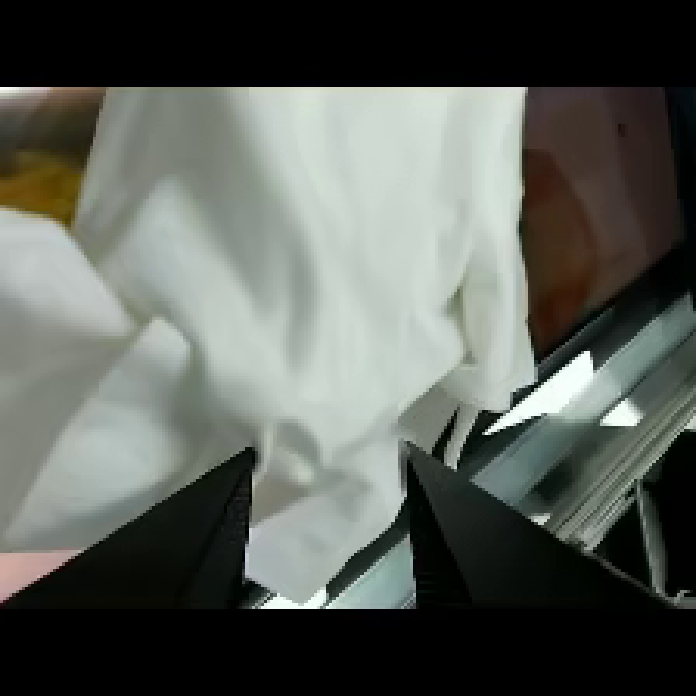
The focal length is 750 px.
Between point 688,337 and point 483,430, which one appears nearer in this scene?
point 483,430

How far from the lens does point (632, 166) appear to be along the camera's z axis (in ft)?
1.929

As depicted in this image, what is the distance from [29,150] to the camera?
0.929 ft

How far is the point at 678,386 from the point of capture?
0.667m

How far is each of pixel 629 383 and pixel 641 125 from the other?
20.6cm

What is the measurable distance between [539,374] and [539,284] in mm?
63

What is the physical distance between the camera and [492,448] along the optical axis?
49.6cm

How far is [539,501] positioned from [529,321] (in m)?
0.131

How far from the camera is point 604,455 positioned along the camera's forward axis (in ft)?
1.933

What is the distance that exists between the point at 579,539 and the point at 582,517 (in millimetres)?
18

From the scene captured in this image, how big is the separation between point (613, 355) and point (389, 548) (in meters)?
0.271

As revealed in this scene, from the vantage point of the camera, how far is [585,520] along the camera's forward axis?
562 mm

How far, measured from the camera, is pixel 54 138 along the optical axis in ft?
0.954

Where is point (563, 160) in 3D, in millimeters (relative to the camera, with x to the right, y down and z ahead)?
(169, -142, 528)

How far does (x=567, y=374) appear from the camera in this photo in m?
0.548

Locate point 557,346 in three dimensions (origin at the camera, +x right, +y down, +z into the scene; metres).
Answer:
(0.168, -0.010, 0.538)

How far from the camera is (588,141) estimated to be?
0.547m

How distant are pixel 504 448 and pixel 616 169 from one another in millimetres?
242

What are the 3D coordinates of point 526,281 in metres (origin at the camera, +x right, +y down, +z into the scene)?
(0.137, -0.054, 0.506)
